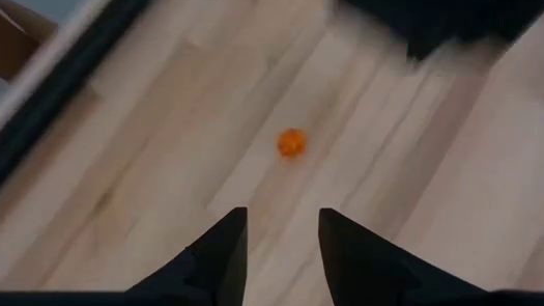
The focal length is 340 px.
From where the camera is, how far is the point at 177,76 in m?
0.268

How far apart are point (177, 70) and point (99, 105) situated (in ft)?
0.216

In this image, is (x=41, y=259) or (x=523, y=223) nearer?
(x=41, y=259)

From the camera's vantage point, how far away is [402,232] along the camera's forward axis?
0.908ft

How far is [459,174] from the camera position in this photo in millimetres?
292

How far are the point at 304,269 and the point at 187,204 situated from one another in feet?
0.342

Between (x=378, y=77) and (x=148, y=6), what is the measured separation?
0.657 ft

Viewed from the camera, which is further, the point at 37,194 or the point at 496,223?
the point at 496,223

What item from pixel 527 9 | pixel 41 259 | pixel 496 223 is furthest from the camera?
pixel 496 223

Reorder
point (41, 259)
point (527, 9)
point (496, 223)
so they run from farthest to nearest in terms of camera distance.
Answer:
1. point (496, 223)
2. point (41, 259)
3. point (527, 9)

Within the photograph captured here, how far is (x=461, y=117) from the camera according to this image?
30.0 centimetres

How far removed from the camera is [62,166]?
24.5cm

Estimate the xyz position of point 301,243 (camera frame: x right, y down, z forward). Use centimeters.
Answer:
(2.3, 7.1, 26.3)

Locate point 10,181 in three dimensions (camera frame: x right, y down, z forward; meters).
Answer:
(-0.193, 0.021, 0.238)

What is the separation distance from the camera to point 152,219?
249mm

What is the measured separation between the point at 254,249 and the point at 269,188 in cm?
4.9

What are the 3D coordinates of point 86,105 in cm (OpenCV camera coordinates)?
(-14.3, -3.7, 25.4)

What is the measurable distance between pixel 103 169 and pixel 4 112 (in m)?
0.083

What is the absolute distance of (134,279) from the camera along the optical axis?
241 mm

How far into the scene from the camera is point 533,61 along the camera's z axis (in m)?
0.319

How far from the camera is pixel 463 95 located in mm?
303

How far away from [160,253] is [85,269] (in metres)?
0.055

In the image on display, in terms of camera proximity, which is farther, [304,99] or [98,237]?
[304,99]
